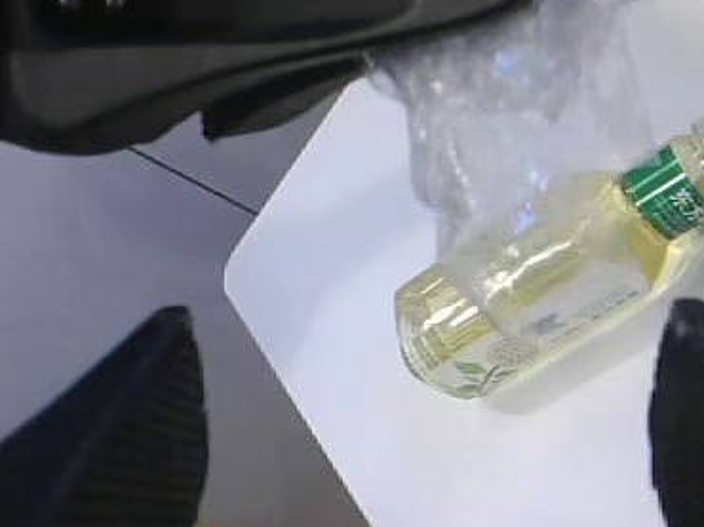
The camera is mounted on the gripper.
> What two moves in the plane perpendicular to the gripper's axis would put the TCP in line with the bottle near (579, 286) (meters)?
The sideways and vertical offset from the gripper's axis to the bottle near (579, 286) is 0.081 meters right and 0.179 meters down.
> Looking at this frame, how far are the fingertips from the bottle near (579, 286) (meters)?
The distance from the fingertips to the bottle near (579, 286) is 0.339 meters.
